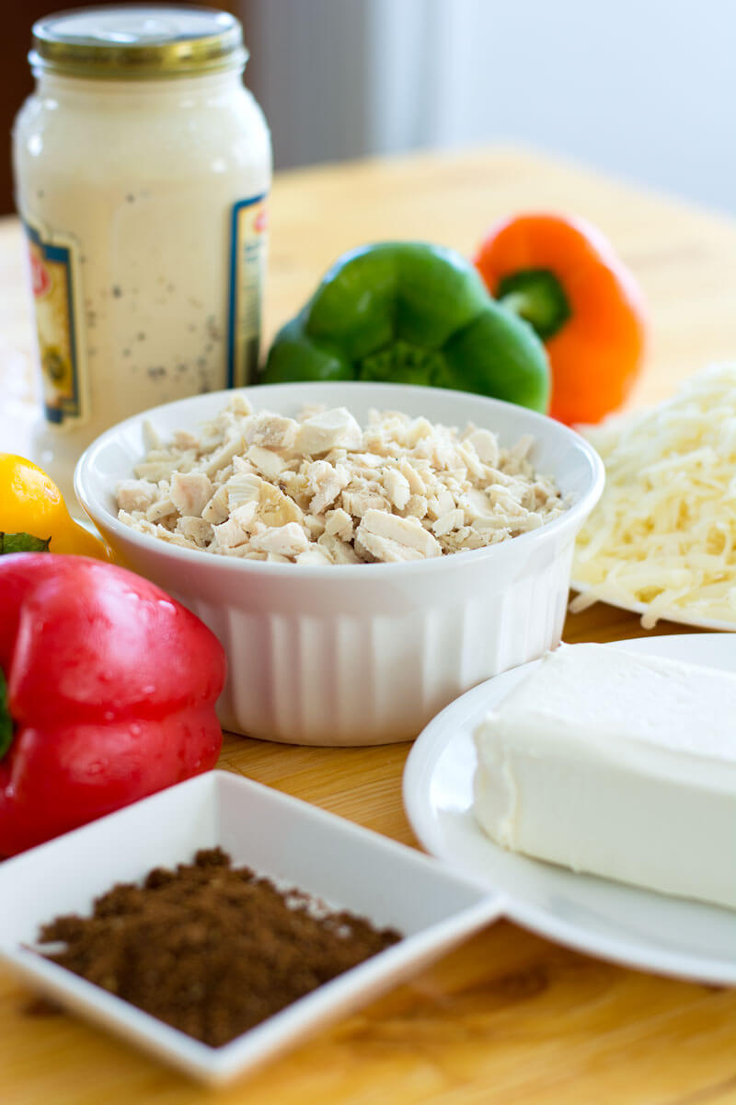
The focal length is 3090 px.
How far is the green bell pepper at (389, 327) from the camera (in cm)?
102.3
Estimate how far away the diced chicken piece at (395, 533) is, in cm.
87.2
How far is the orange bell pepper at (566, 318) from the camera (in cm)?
109.5
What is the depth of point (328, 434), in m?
0.901
